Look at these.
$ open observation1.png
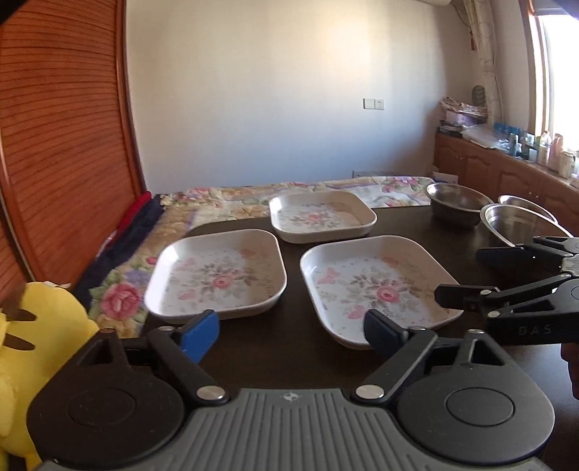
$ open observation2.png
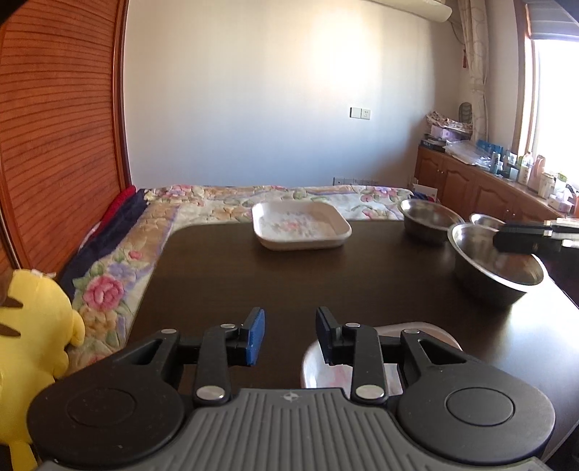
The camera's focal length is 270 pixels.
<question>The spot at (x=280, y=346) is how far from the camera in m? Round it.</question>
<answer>0.2 m.</answer>
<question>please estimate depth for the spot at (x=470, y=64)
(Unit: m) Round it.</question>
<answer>1.4 m.</answer>
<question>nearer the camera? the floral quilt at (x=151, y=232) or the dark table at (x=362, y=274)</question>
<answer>The dark table.</answer>
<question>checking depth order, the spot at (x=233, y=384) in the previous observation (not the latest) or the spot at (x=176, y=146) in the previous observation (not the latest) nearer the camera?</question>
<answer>The spot at (x=233, y=384) in the previous observation (not the latest).</answer>
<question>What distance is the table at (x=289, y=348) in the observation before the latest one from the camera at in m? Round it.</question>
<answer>0.2 m.</answer>
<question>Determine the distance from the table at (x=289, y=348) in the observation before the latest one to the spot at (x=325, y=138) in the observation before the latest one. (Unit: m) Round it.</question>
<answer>1.9 m.</answer>
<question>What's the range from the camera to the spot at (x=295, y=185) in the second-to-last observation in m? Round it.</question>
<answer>1.4 m.</answer>
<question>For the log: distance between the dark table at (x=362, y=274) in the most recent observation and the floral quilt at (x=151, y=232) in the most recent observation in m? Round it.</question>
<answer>0.8 m.</answer>
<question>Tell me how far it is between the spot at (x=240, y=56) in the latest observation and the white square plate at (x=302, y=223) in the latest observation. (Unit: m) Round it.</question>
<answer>1.8 m.</answer>
